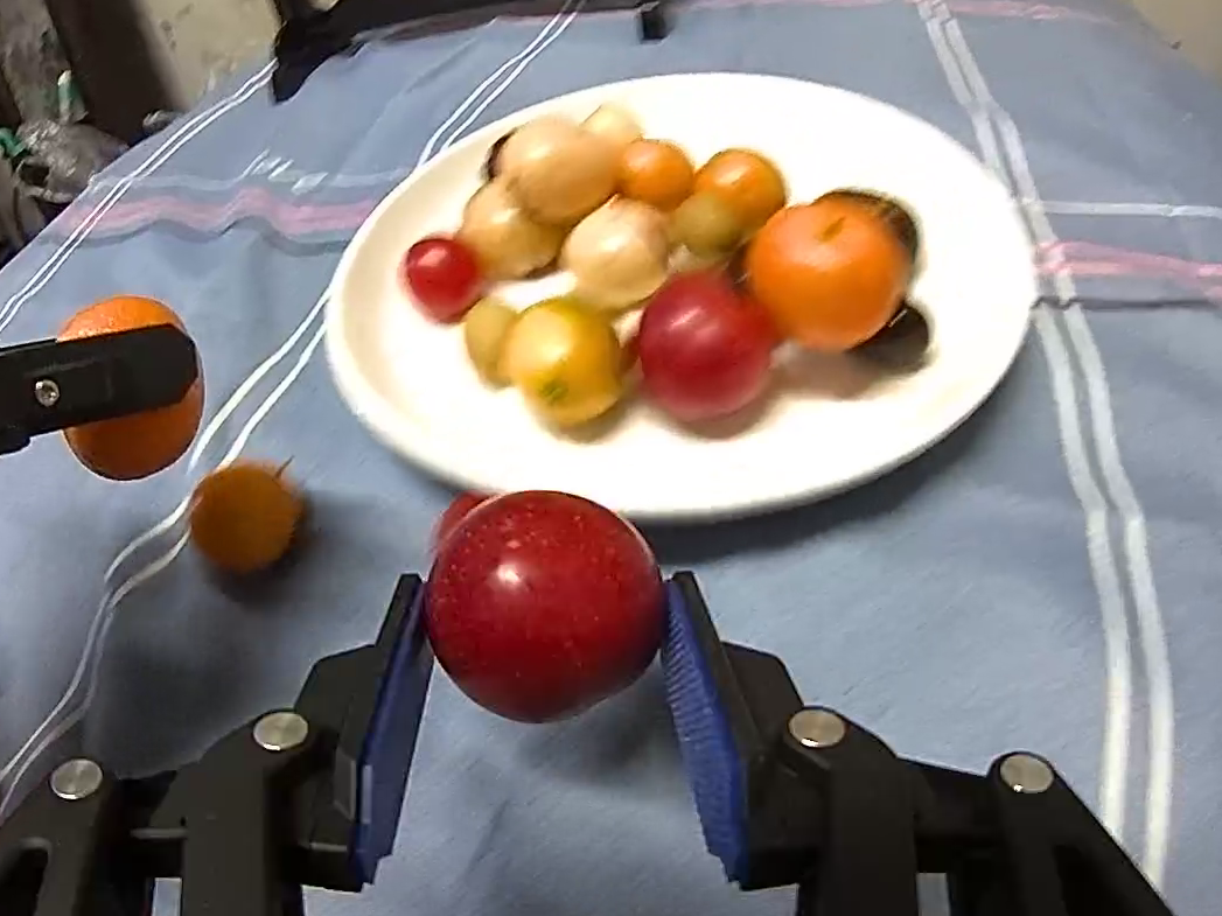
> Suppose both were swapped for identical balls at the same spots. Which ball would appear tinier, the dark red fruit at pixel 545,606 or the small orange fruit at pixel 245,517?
the small orange fruit
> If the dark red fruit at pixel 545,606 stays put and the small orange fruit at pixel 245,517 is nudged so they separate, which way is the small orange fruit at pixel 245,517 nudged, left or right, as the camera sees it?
left
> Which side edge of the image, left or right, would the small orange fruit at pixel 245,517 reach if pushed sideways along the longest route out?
right
